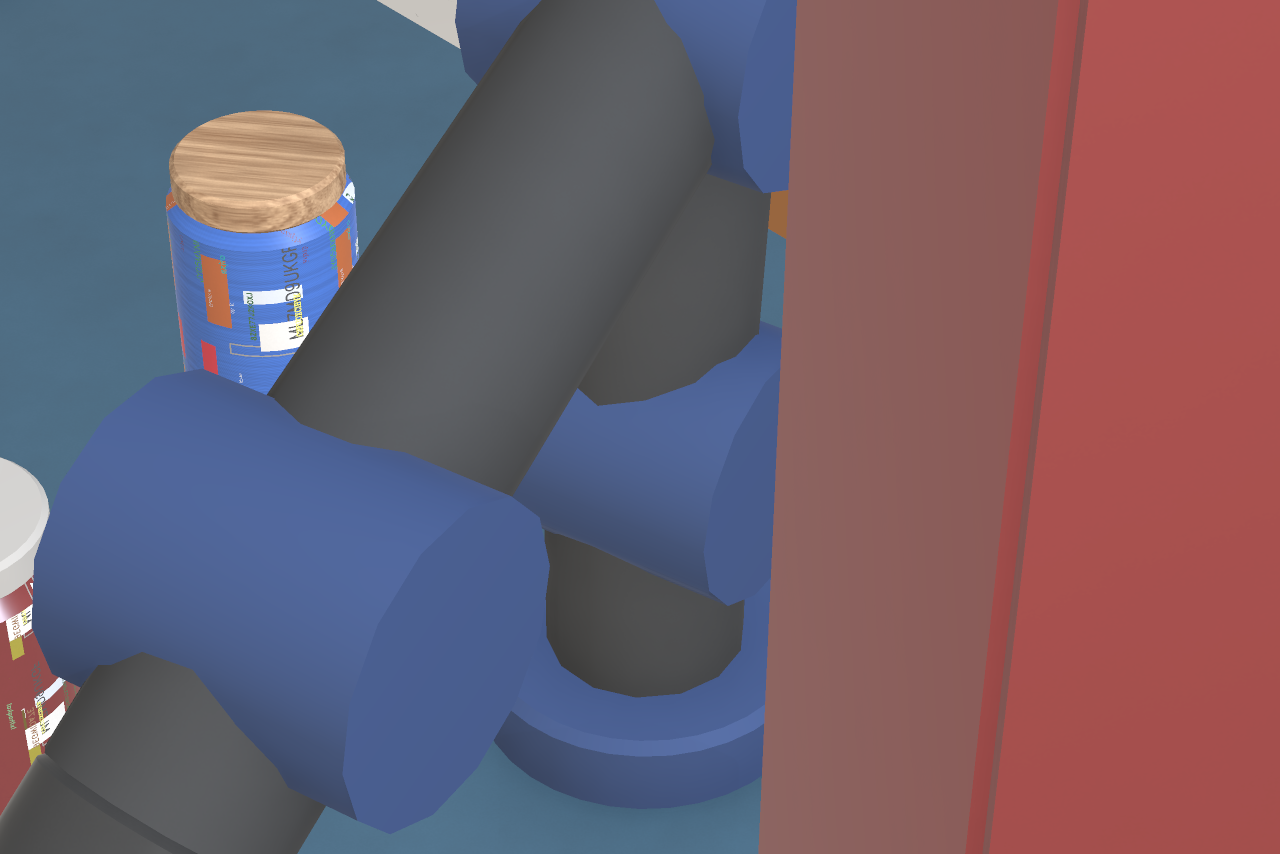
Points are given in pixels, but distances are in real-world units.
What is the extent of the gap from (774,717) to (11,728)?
26.6cm

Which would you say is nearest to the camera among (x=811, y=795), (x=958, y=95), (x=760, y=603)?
(x=958, y=95)

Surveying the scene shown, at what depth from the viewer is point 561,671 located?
108.5 cm

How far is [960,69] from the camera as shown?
21.72 inches

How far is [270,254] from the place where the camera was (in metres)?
1.135

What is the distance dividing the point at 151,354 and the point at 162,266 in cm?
6.7

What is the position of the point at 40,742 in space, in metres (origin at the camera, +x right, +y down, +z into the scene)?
(-0.207, 0.109, 1.011)

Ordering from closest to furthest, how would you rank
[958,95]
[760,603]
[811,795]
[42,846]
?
[958,95], [42,846], [811,795], [760,603]

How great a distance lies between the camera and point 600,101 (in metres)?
0.874

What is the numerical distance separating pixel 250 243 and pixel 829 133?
0.443 m

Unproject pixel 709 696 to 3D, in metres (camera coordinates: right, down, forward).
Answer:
(0.026, 0.099, 1.075)

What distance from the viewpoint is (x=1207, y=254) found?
0.491m

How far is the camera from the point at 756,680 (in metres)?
1.082

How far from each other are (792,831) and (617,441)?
16.6cm

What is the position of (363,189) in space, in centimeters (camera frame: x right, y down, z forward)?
(-13.2, -11.3, 139.5)

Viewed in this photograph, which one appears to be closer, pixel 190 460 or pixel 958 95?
pixel 958 95

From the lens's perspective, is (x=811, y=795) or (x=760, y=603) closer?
(x=811, y=795)

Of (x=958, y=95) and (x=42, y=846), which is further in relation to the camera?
(x=42, y=846)

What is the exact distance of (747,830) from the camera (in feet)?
3.513

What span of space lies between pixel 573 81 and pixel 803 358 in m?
0.125

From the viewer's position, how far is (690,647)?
41.92 inches

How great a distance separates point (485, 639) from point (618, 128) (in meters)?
0.167

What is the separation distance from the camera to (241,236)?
1134mm
